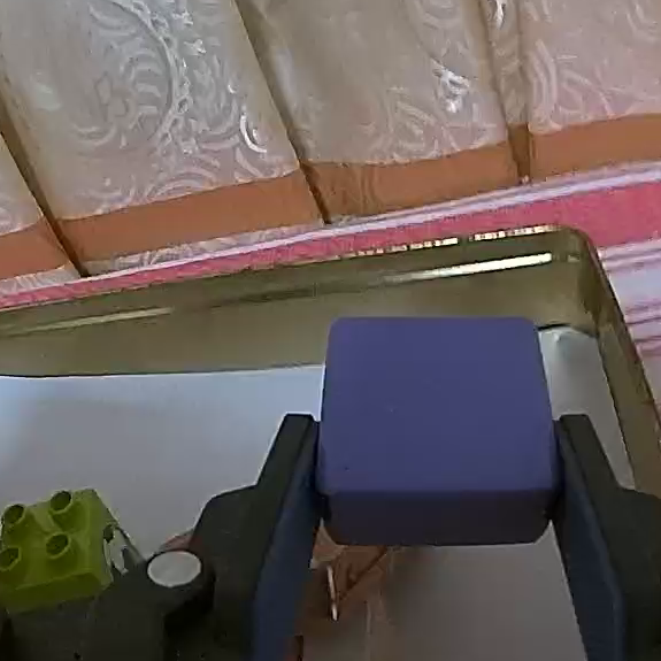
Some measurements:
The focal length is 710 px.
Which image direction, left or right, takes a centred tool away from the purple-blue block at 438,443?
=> left
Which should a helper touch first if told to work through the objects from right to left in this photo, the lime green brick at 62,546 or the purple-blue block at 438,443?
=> the purple-blue block
